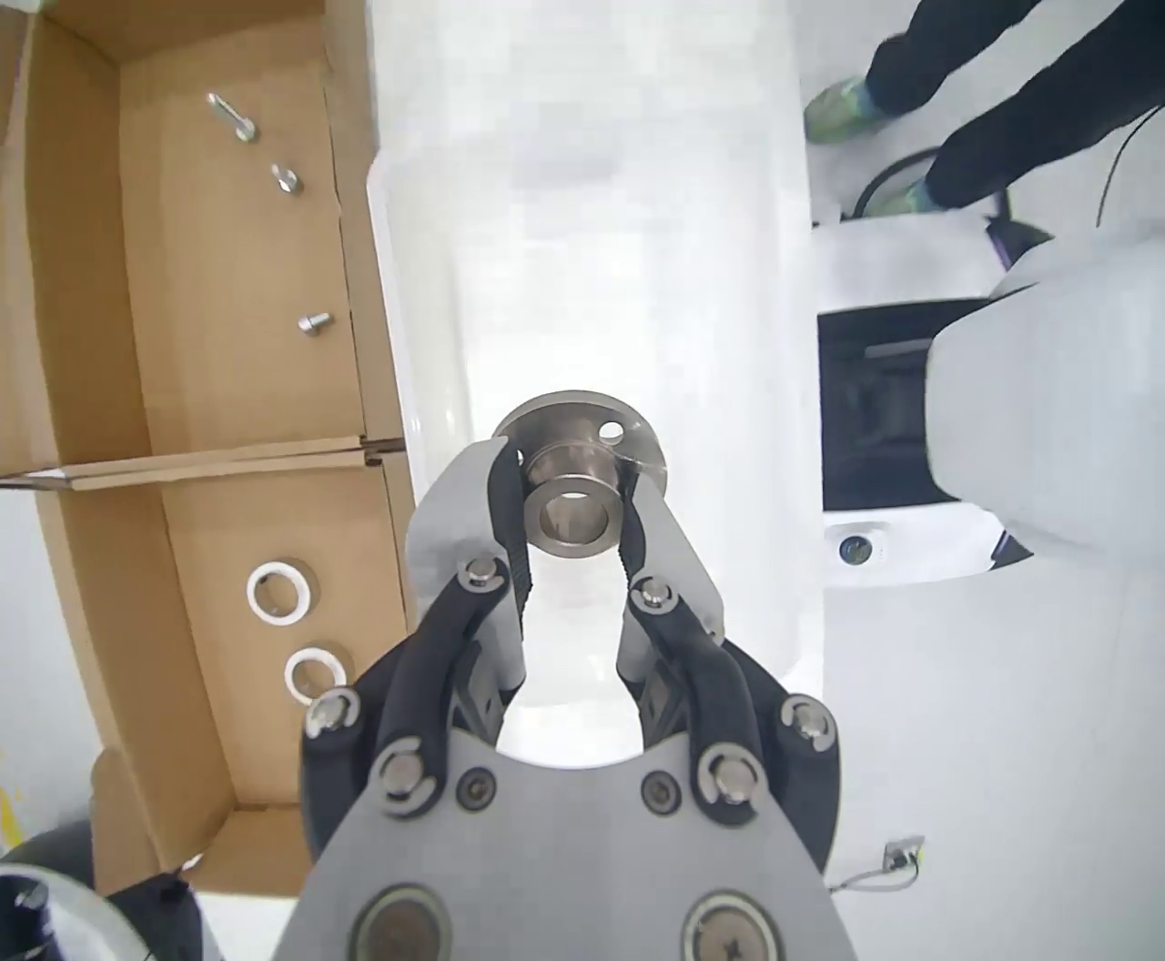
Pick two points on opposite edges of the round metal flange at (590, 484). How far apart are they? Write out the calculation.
True size ≈ 4.9 cm
Opposite edges: (561, 391), (610, 546)
Size in the image = √((610 − 561)² + (546 − 391)²) = 163 px
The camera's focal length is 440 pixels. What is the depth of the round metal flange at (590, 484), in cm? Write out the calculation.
Depth = focal length × true size / size in the image = 440 × 4.9 / 163 = 13.2 cm
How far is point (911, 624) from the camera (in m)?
1.032
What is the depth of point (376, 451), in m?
0.263
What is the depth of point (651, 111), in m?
0.287
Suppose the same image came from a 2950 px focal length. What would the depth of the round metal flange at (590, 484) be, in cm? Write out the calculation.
Depth = focal length × true size / size in the image = 2950 × 4.9 / 163 = 88.7 cm
